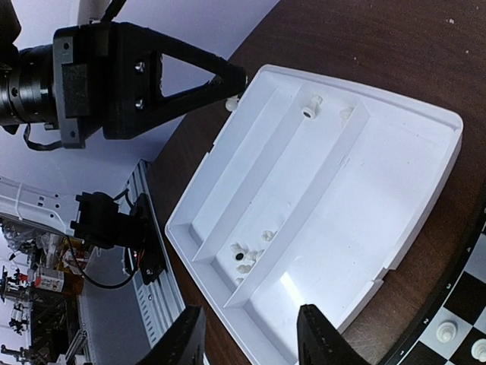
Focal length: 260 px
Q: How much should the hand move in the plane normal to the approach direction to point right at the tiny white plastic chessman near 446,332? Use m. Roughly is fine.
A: 0.15 meters right and 0.07 meters down.
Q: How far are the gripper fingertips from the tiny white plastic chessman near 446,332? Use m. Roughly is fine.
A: ~0.16 meters.
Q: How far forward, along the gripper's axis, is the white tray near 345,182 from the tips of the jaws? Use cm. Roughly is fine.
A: ~16 centimeters.
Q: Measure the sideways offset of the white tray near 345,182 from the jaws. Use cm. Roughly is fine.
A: 10 centimeters right.
